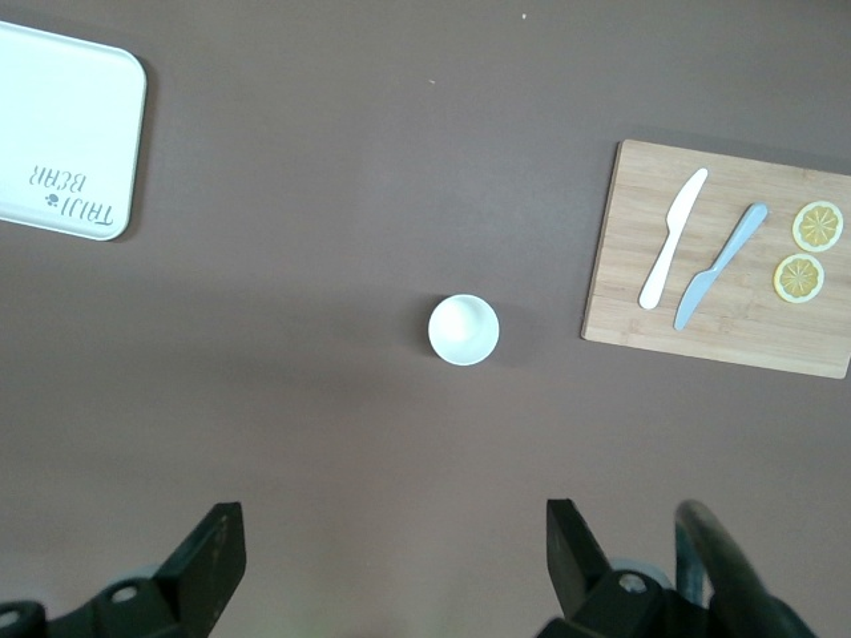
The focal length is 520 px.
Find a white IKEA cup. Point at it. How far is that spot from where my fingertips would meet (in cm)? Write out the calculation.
Where the fingertips would meet: pixel (394, 508), depth ~ 16.4 cm
White IKEA cup: pixel (462, 324), depth ~ 62.2 cm
Forward = object depth - fingertip depth = 62.2 - 16.4 = 45.8 cm
Right of the fingertips ~ 5.1 cm
Down from the fingertips ~ -5.5 cm
Total distance = sqrt(forward**2 + right**2 + down**2) = sqrt(45.8**2 + 5.1**2 + (-5.5)**2) = 46.4 cm
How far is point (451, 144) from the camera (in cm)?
60.3
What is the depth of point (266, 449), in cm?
65.5
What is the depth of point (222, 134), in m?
0.60
